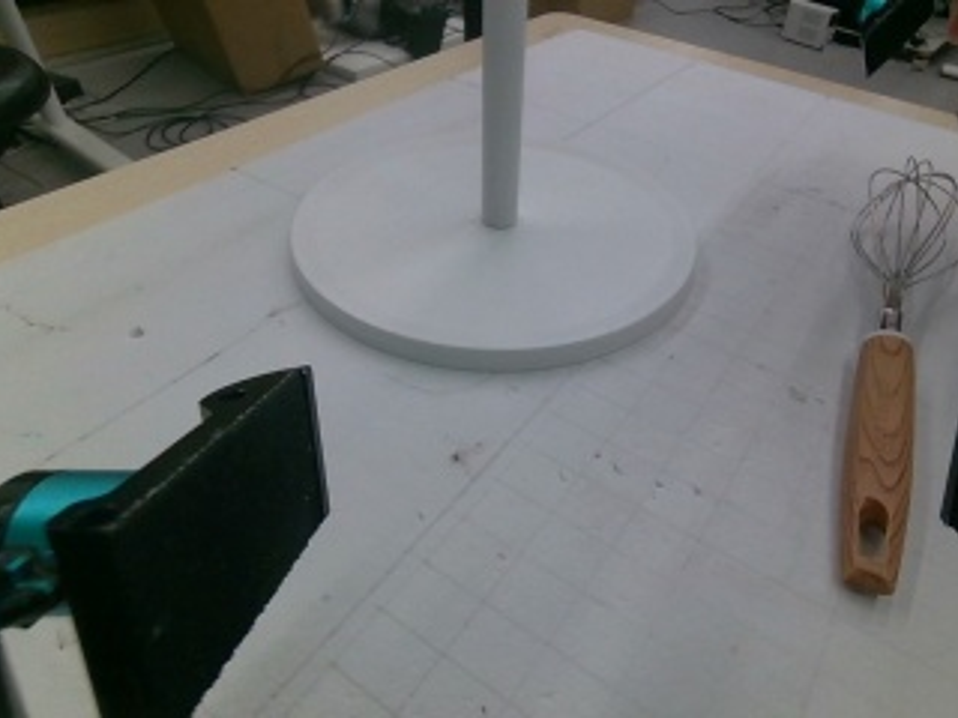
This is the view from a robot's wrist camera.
Tell me: the whisk or the wooden handle, which is nearer the camera? The wooden handle.
Can I get the width of the wooden handle? Answer in inches. 0.9 inches.
Using depth, how far is the wooden handle at [875, 465] from the whisk at [905, 243]? Answer in inches. 8.2 inches.
